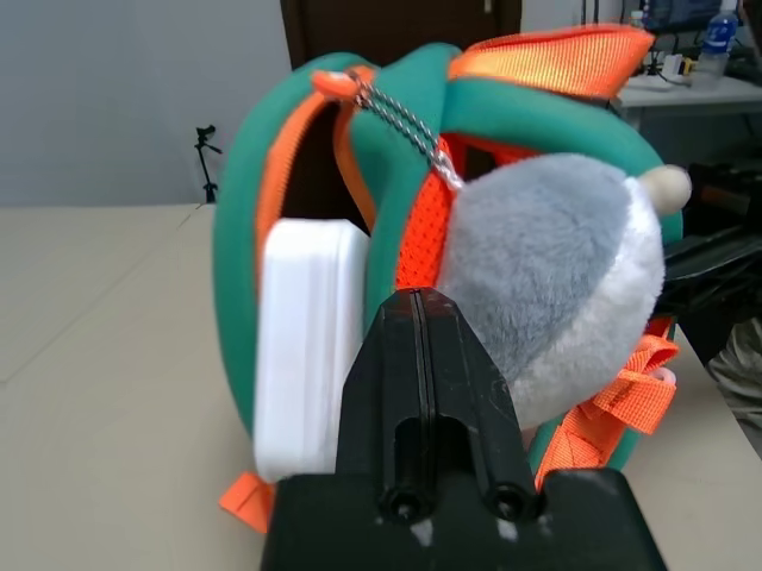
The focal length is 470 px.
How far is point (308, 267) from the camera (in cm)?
15.5
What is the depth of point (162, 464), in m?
0.313
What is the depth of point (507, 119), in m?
0.154
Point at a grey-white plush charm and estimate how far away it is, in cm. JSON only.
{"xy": [554, 261], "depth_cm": 10.8}
